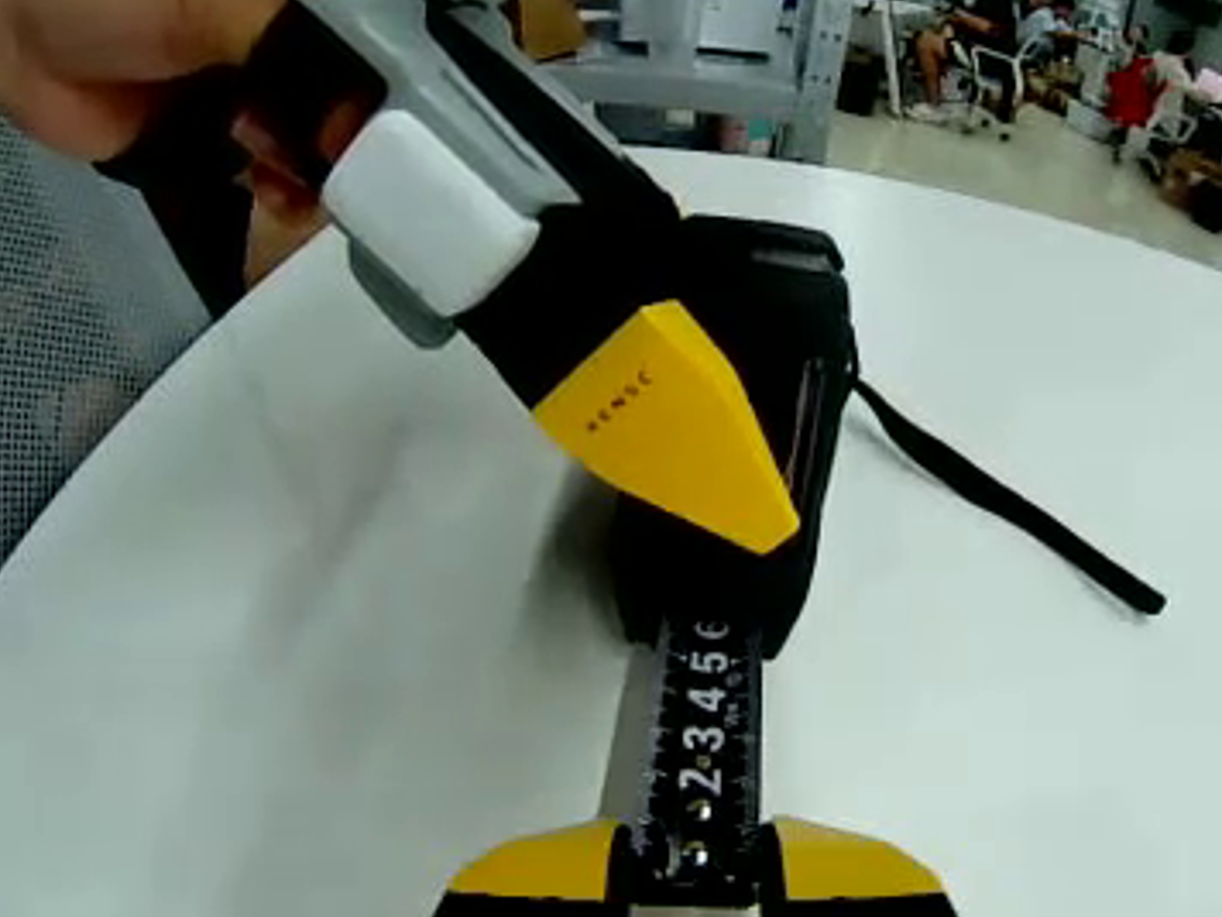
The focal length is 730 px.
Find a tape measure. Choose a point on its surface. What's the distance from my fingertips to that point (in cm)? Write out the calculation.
Where the fingertips would meet: at (731, 810), depth: about 12.5 cm
Tape measure: at (698, 832), depth: about 11.4 cm
Forward = object depth - fingertip depth = 11.4 - 12.5 = -1.1 cm
Right of the fingertips: about -0.6 cm
Down from the fingertips: about -0.1 cm
Distance = sqrt(forward^2 + right^2 + down^2) = sqrt((-1.1)^2 + (-0.6)^2 + (-0.1)^2) = 1.3 cm
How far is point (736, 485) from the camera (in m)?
0.128
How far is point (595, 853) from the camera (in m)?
0.089
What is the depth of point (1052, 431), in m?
0.271
